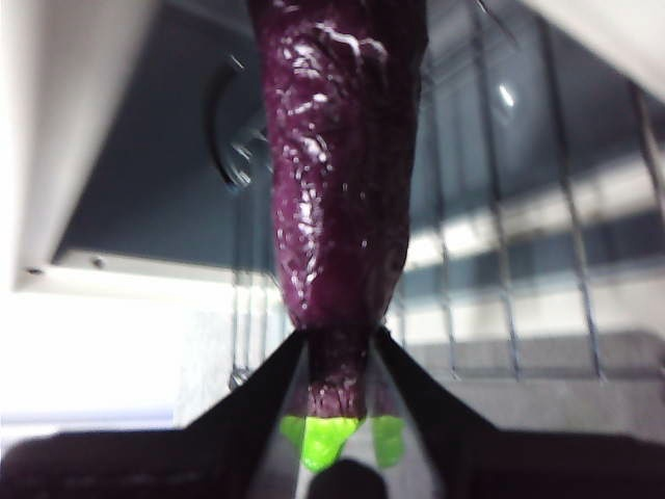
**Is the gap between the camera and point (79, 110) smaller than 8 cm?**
No

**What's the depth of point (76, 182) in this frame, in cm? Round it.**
18 cm

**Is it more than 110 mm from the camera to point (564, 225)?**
Yes

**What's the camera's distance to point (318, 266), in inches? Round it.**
4 in

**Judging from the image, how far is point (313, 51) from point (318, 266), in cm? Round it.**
5 cm

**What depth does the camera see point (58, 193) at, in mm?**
178 mm

